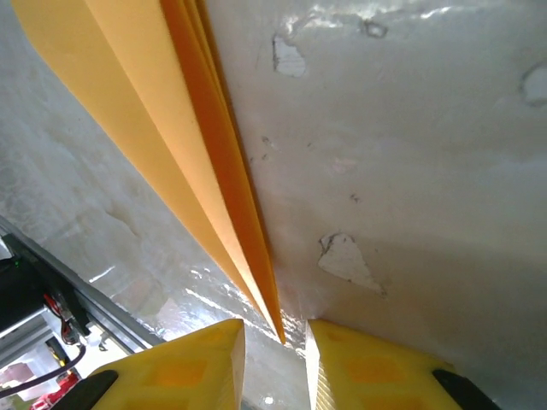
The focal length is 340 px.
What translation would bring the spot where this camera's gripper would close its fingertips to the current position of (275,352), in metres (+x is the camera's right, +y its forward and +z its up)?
(0.000, 0.020, -0.013)

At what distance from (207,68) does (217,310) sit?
89 millimetres

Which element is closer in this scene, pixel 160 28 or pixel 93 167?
pixel 160 28

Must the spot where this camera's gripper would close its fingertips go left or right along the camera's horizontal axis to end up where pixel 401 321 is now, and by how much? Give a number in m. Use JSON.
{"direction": "right", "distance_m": 0.026}

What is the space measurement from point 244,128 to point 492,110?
4.7 cm

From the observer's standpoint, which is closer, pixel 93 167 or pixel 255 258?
pixel 255 258

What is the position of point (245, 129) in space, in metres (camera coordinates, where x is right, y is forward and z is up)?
(-0.006, 0.074, 0.017)

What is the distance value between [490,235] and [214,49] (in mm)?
61

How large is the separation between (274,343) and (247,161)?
6.5 cm

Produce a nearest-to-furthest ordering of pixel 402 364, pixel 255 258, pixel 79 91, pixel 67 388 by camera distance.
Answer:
1. pixel 402 364
2. pixel 255 258
3. pixel 79 91
4. pixel 67 388

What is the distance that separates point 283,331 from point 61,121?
0.124m

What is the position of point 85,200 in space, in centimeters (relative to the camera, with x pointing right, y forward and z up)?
(-9.4, 16.7, 0.4)

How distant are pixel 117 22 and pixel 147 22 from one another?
0.047 feet

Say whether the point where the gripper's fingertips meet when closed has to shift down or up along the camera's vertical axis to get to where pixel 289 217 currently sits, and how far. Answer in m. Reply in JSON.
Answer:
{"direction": "up", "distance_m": 0.033}

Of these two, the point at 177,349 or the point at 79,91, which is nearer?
the point at 177,349

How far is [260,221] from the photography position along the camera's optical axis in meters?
0.086

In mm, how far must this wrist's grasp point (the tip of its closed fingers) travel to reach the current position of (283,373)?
33

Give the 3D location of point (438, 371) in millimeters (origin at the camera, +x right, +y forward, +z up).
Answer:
(31, 62, -31)

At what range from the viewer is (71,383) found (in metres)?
0.775

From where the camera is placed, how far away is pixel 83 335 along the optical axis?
1.150ft

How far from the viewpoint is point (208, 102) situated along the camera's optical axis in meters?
0.073

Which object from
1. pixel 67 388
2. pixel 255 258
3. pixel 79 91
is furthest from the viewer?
pixel 67 388

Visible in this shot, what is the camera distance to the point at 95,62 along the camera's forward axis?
0.324 feet

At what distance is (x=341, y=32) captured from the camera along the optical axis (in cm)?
5.1

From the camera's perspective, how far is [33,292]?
0.356 m

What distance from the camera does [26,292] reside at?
351 millimetres

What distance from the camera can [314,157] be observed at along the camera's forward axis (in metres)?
0.066
